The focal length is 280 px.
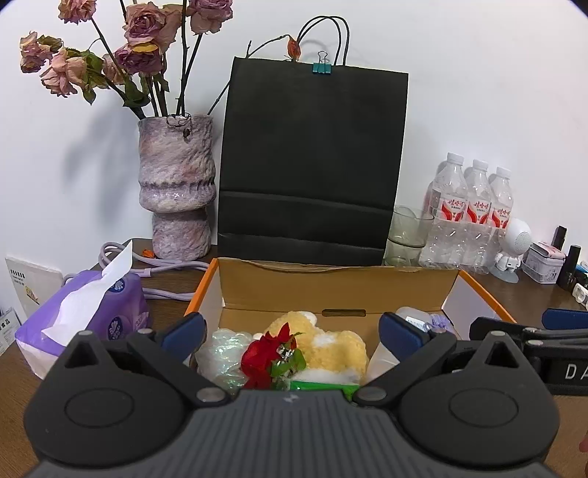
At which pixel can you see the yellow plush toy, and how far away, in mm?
[330, 349], 209 mm

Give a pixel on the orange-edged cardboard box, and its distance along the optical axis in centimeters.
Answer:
[330, 290], 32.7 centimeters

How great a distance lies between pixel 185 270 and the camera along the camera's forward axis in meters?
0.41

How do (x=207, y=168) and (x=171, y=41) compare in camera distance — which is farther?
(x=207, y=168)

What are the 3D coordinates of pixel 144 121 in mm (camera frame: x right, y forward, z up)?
(-215, 330, 183)

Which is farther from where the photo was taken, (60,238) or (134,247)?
(60,238)

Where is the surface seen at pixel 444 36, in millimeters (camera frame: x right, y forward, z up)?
(285, 340, 394)

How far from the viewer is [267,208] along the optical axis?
38.4 cm

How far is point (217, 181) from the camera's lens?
45.1 centimetres

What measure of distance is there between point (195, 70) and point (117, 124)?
8.00 inches

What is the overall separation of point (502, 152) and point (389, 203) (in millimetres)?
332

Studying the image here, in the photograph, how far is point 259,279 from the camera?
1.043 ft

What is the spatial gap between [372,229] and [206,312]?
0.832 ft

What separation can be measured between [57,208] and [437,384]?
81.1 centimetres

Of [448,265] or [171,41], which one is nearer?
[171,41]

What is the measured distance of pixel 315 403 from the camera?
0.183ft

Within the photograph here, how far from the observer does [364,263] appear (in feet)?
1.32

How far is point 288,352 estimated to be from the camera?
176mm

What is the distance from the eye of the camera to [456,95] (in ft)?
1.27
